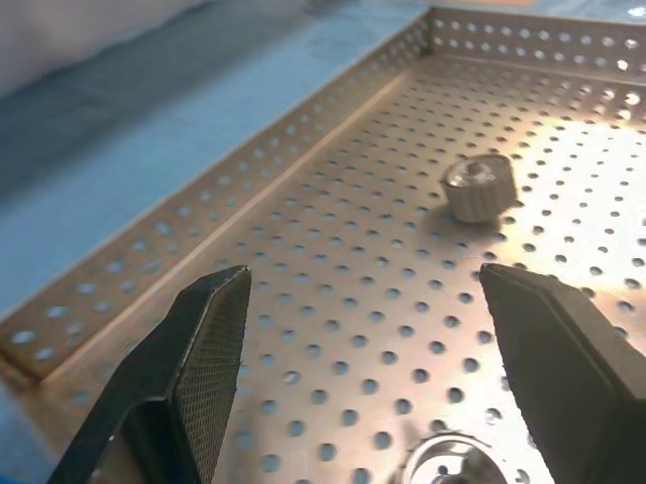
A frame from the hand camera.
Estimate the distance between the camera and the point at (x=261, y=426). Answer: Roughly 15.3 cm.
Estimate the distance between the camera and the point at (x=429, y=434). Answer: Roughly 14.4 cm.
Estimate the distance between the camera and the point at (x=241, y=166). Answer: Roughly 24.2 cm.
